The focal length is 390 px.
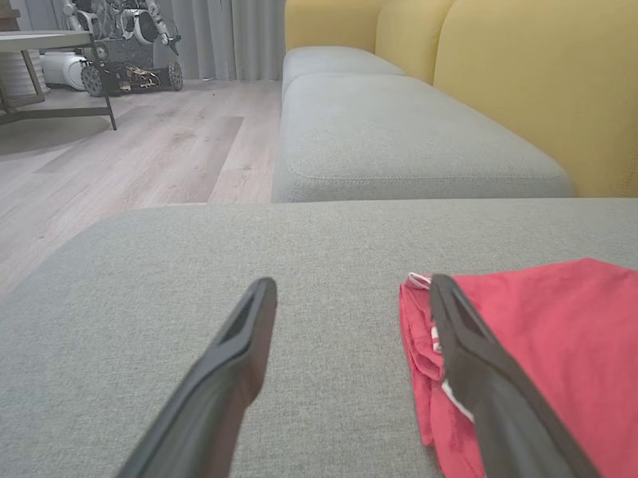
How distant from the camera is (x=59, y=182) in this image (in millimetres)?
1516

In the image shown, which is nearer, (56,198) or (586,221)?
(586,221)

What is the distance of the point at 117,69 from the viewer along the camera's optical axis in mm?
2906

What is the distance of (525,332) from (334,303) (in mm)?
138

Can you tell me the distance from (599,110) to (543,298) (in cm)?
63.7

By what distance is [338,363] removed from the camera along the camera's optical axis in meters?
0.25

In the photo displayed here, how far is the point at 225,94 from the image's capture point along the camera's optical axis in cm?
301.8

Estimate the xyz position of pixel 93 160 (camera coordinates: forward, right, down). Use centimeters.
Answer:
(172.1, -95.4, -33.2)

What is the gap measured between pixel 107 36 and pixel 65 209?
7.912 feet

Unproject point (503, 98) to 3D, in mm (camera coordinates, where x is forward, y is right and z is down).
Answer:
(1023, 499, -381)

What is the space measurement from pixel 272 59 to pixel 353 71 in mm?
2134

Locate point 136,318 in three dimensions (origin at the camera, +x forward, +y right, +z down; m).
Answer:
(0.303, -0.139, 0.061)

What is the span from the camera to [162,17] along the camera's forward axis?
323.5 cm

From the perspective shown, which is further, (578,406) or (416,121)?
(416,121)

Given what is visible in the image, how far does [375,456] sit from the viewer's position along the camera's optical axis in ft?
0.66

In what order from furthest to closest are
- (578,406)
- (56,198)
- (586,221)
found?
(56,198) > (586,221) > (578,406)

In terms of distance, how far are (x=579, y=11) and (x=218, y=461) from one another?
39.95 inches

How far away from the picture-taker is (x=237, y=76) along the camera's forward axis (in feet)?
11.87

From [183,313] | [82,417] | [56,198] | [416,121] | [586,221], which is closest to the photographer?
[82,417]

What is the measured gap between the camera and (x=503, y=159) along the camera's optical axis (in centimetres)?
71.0

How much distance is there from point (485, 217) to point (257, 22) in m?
3.59

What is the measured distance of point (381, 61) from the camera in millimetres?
2072
